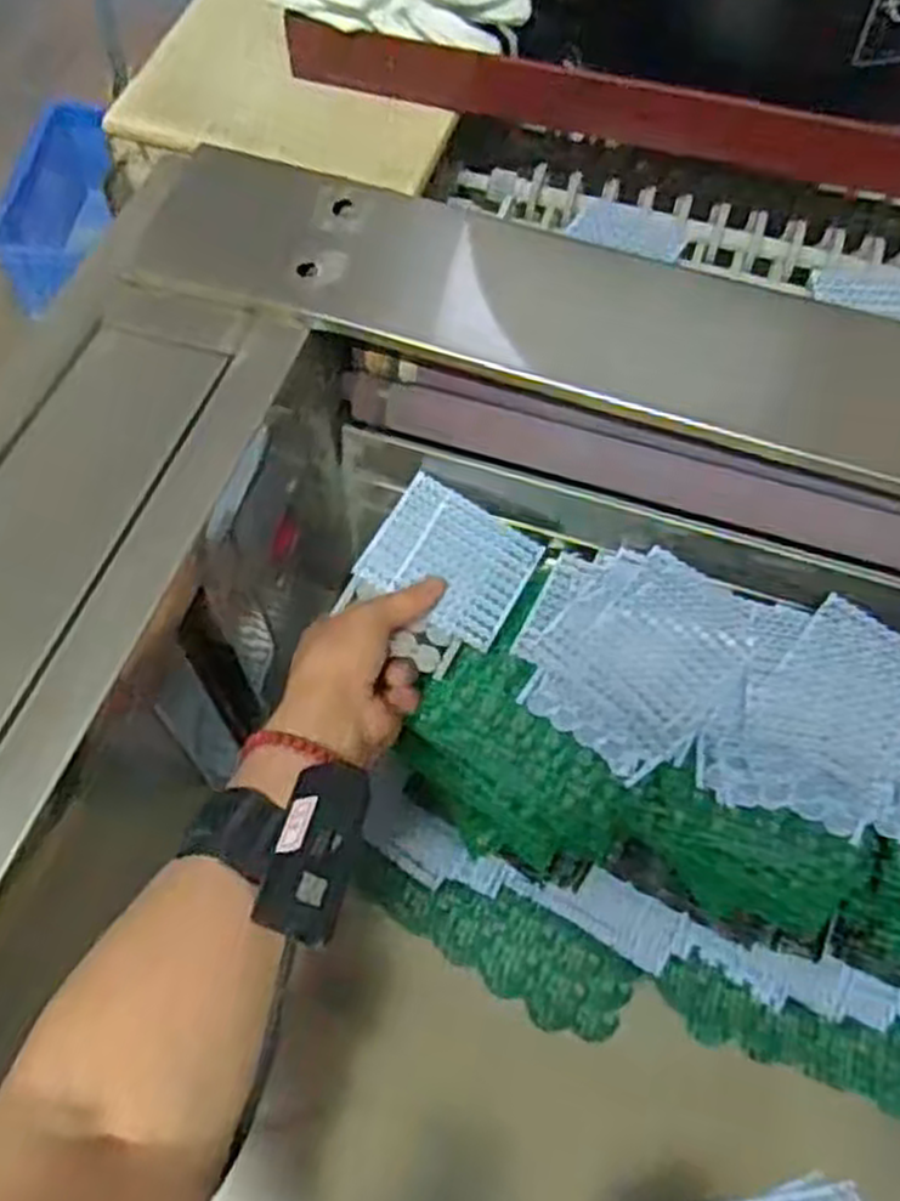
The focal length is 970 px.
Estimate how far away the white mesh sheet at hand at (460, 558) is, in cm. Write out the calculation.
Endpoints: (380, 525), (514, 605)
Real size ≈ 9.3 cm
Size in pixels = √((514 − 380)² + (605 − 525)²) = 156 px
Distance = focal length × real size / size in pixels = 970 × 9.3 / 156 = 57.8 cm
